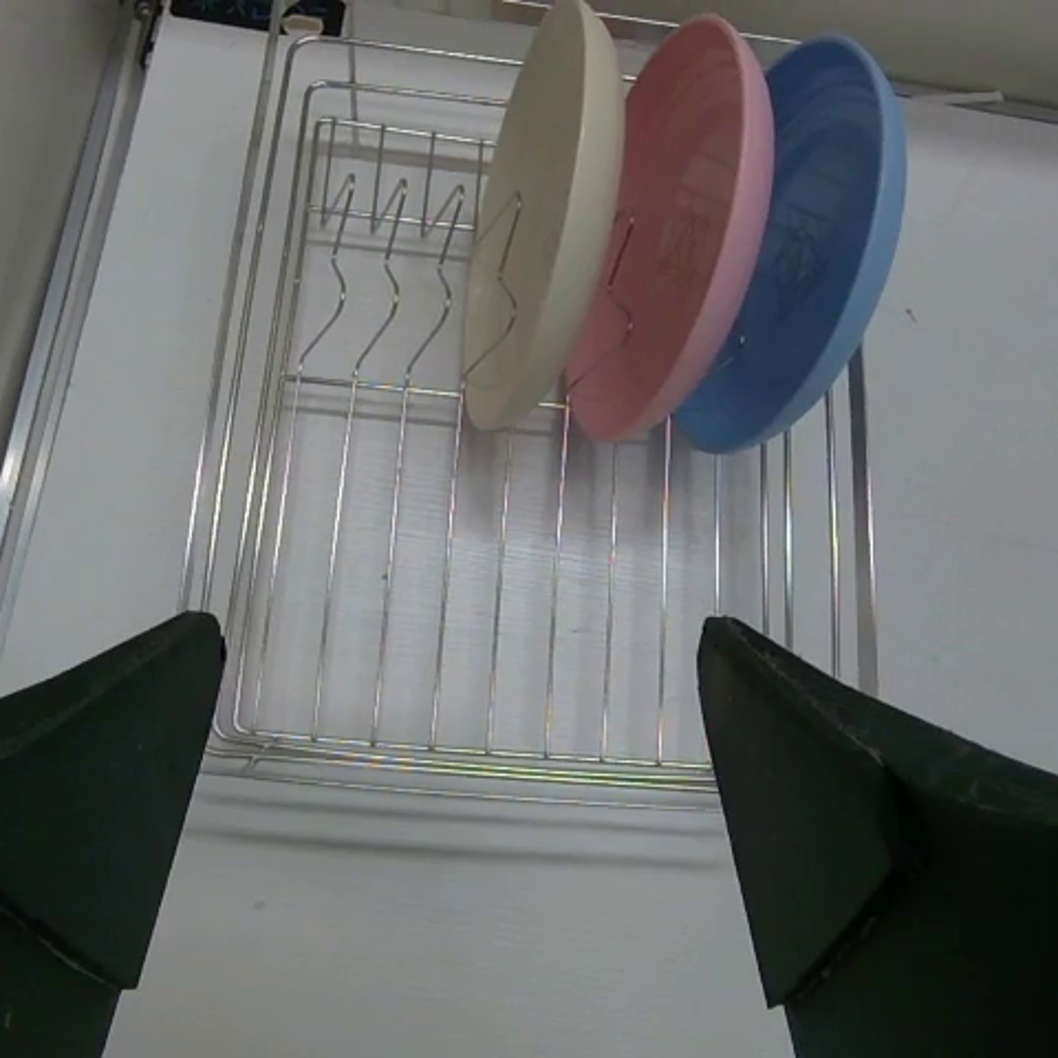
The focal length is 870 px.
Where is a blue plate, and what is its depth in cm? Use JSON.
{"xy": [838, 181], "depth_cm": 36.9}
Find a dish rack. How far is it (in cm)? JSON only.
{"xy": [461, 607], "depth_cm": 48.4}
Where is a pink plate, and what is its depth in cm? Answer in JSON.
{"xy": [695, 181], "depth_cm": 39.2}
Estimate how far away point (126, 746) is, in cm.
11.3
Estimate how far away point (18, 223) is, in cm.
49.3
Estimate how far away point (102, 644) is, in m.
0.461
